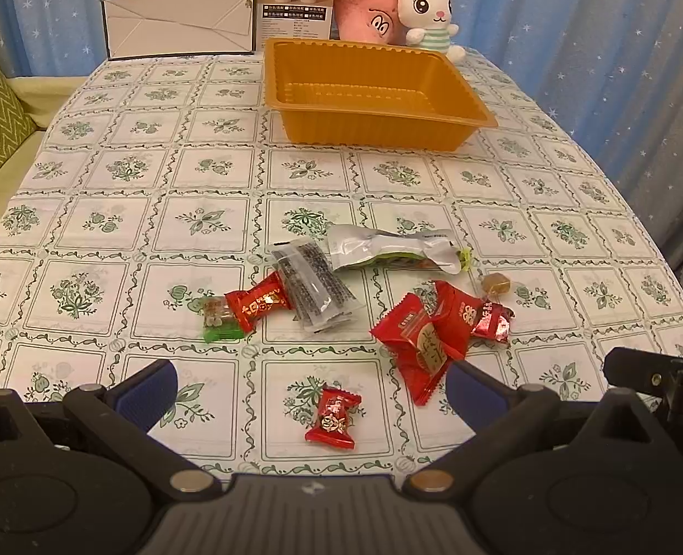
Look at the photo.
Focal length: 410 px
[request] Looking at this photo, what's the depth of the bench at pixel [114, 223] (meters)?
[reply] about 0.346 meters
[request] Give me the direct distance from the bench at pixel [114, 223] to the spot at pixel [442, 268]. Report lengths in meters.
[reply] about 0.306 meters
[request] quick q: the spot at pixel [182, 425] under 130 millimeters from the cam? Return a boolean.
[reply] false
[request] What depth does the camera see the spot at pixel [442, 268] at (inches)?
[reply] about 13.6 inches
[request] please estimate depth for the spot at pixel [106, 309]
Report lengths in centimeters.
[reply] about 28.9 centimeters
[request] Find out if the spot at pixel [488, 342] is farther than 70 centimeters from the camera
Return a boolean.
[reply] false
